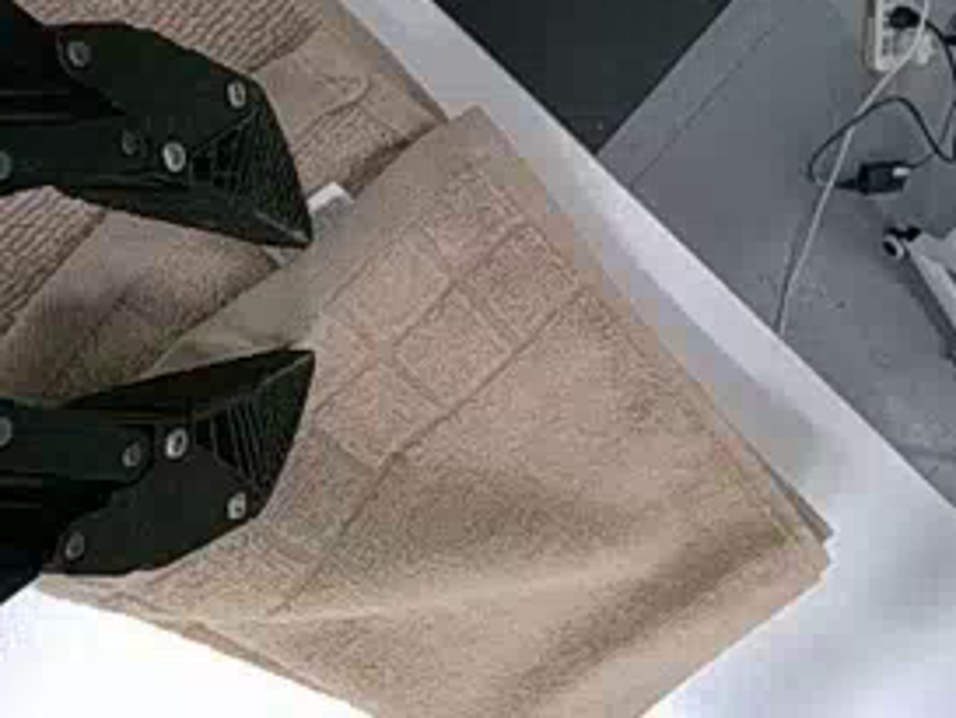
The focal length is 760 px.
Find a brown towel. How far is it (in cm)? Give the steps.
Position in the image: (527, 537)
Edges: (254, 658), (650, 335)
Size in the image = √((650 − 254)² + (658 − 335)²) = 511 px
True size ≈ 17.2 cm
Depth = focal length × true size / size in the image = 760 × 17.2 / 511 = 25.6 cm
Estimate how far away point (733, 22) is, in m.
1.15
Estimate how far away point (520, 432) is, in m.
0.26
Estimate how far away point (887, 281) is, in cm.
154.1
